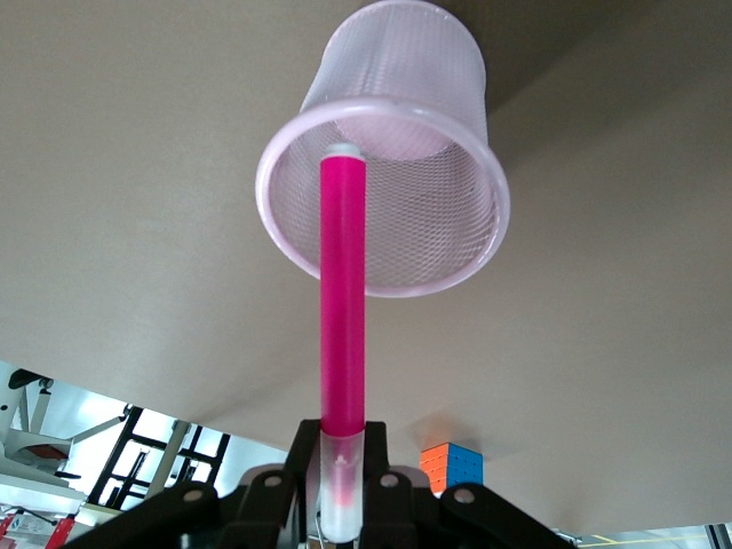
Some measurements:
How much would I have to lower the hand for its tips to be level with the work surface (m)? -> To bring its tips level with the work surface, the hand must descend 0.152 meters.
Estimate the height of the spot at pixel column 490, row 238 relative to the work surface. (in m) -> Measured up from the work surface, the spot at pixel column 490, row 238 is at 0.079 meters.
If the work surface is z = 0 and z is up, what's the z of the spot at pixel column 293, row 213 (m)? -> The spot at pixel column 293, row 213 is 0.083 meters above the work surface.
